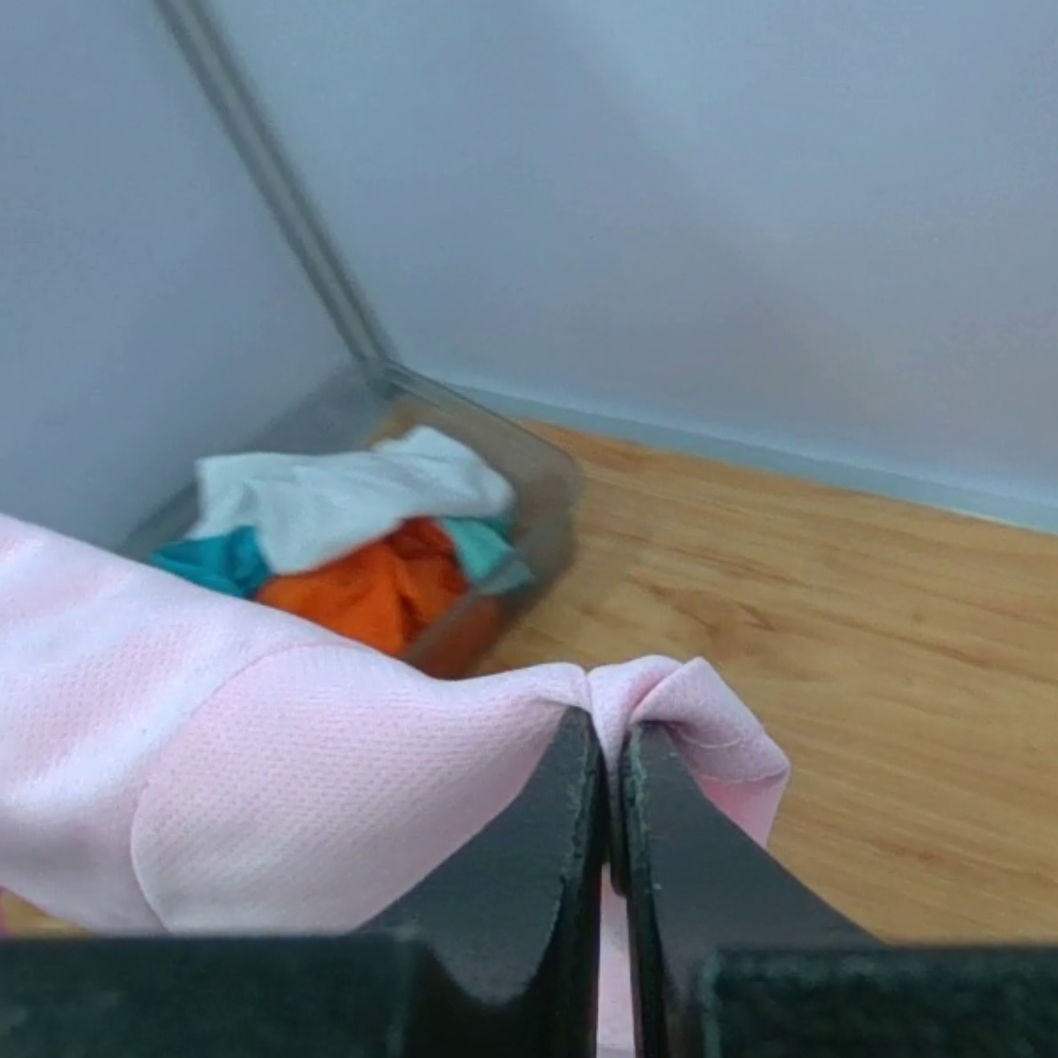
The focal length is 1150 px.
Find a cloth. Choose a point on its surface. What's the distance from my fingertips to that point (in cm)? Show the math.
Where the fingertips would meet: at (619, 705), depth ≈ 14.9 cm
Cloth: at (327, 503), depth ≈ 78.4 cm
Forward = object depth - fingertip depth = 78.4 - 14.9 = 63.5 cm
Right of the fingertips ≈ -20.3 cm
Down from the fingertips ≈ -6.5 cm
Distance = sqrt(forward^2 + right^2 + down^2) = sqrt(63.5^2 + (-20.3)^2 + (-6.5)^2) = 67.0 cm
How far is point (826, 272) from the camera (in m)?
0.757
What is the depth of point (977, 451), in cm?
81.4
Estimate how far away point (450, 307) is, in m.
0.997
